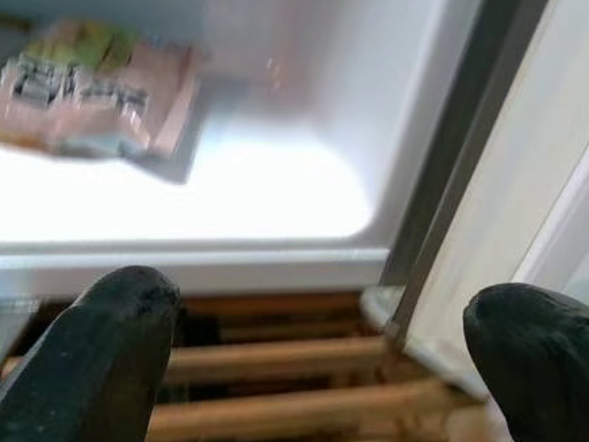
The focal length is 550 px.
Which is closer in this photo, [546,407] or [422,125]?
[546,407]

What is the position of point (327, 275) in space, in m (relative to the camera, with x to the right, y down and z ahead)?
(0.016, 0.026, 0.260)

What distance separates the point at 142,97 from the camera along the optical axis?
27.3 centimetres

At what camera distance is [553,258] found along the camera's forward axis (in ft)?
0.494

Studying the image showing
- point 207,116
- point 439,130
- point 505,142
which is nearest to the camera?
point 505,142

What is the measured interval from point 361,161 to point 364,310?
0.240ft

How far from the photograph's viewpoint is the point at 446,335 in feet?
0.690

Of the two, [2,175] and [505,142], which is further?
[2,175]

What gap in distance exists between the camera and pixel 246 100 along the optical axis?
35.5cm

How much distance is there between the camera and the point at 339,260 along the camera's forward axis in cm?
25.7

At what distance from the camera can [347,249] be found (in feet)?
0.855

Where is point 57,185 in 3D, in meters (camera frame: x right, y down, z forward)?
(-0.111, -0.016, 0.252)

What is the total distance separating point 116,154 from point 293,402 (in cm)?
14.6

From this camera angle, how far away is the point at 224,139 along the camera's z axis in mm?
314

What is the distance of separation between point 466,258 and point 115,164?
0.574 ft

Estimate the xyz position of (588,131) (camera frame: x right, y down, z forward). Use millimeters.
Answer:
(77, -23, 145)

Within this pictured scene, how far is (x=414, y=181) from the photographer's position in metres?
0.234

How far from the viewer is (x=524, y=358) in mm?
81

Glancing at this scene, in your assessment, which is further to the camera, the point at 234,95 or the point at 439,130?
the point at 234,95

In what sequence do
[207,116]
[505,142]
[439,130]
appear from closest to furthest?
[505,142]
[439,130]
[207,116]

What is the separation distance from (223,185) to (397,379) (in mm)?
127

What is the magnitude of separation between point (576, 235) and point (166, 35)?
308 millimetres
